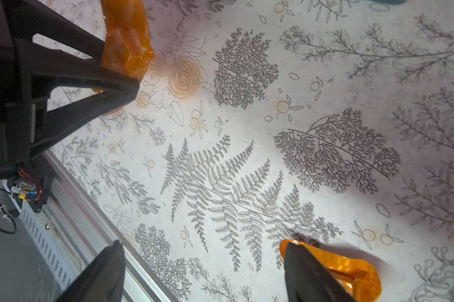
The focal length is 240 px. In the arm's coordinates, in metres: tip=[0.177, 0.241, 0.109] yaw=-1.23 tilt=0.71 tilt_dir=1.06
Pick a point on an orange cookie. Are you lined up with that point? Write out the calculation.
Orange cookie: at (355, 275)
Spot straight below the gripper: (269, 202)
Gap right in the picture ≈ 0.055 m
Gap up in the picture ≈ -0.033 m
Picture right, in the arm's axes = (cos(yaw), sin(yaw)) = (cos(-1.23), sin(-1.23)) = (0.334, -0.942)
Picture up, in the arm's axes = (-sin(yaw), cos(yaw)) = (0.942, 0.334)
Move = gap right * picture right + gap up * picture up = 0.055 * (0.334, -0.942) + (-0.033) * (0.942, 0.334) = (-0.013, -0.063) m
Target = tip + move = (0.177, 0.241) + (-0.013, -0.063) = (0.164, 0.178) m
Length of the move = sqrt((-0.013)^2 + (-0.063)^2) = 0.064 m
Lined up (within 0.02 m)? 0.064 >= 0.02, so no
